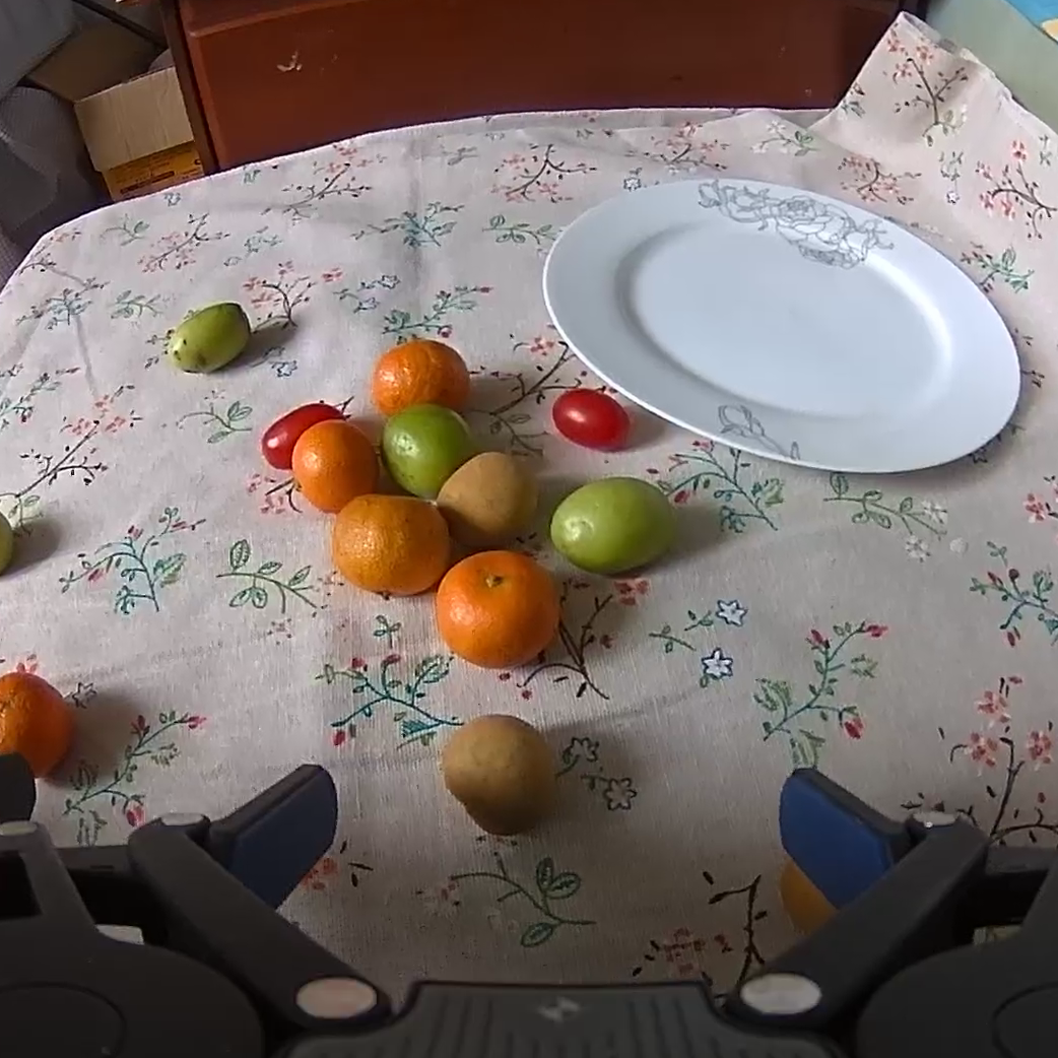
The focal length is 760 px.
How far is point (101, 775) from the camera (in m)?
0.189
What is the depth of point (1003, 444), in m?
0.253
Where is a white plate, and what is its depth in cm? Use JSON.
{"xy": [779, 321], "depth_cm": 28.9}
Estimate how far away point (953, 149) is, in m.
0.333
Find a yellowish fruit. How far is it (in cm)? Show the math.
Position in the image: (497, 766)
Edges: (463, 724), (541, 818)
Apparent size = sqrt((541 - 463)^2 + (818 - 724)^2) = 122 px
True size ≈ 2.9 cm
Distance = focal length * true size / apparent size = 760 * 2.9 / 122 = 18.1 cm
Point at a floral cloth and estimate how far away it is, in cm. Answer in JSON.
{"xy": [931, 637], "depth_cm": 21.0}
